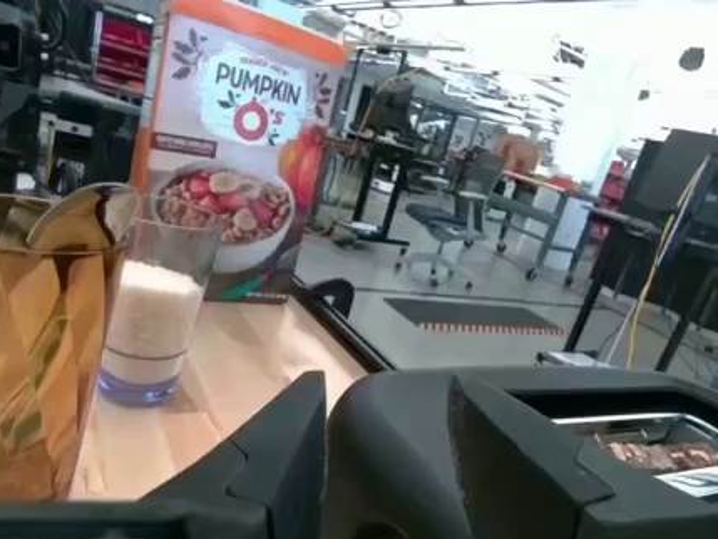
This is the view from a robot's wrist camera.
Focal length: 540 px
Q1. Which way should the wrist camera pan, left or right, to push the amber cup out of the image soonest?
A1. right

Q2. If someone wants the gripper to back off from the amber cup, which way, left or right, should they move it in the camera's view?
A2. right

